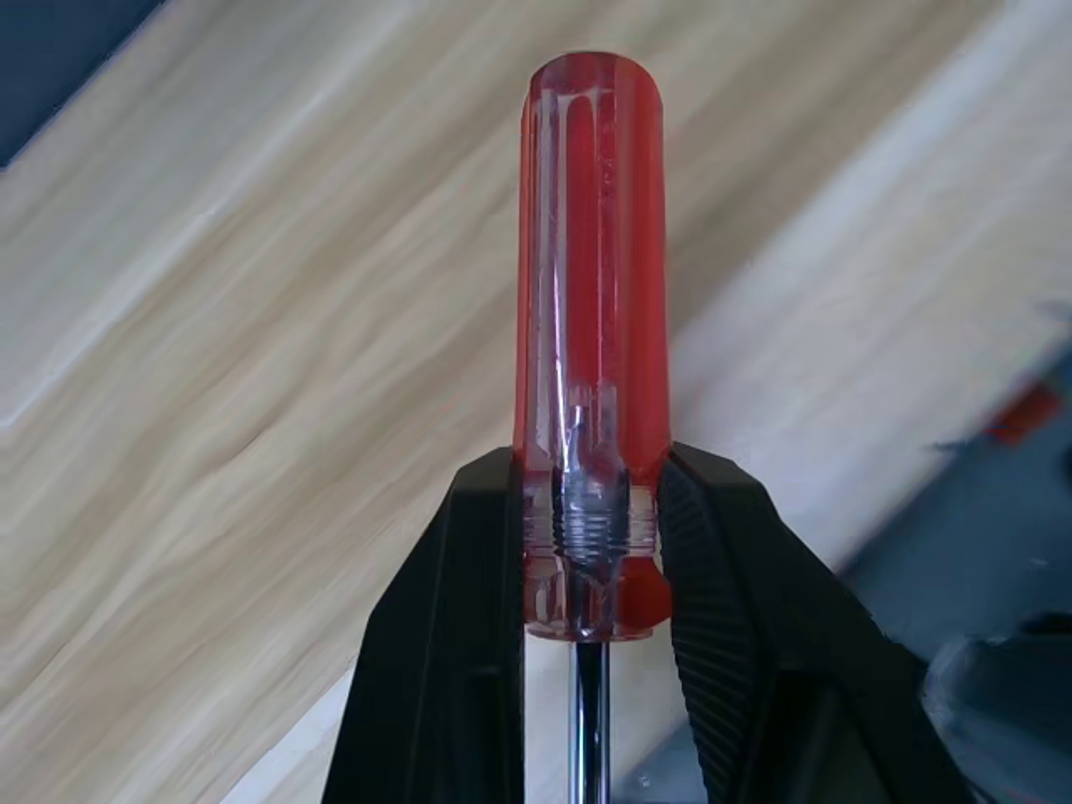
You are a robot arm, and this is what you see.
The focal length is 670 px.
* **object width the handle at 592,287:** 23 millimeters
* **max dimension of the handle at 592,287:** 90 millimeters
